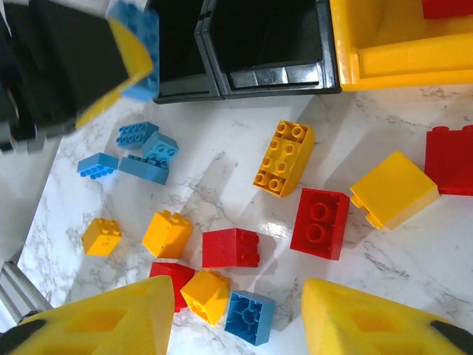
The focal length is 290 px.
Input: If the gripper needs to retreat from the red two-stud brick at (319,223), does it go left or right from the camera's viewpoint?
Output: left
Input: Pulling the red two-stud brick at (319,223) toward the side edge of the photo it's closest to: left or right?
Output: right
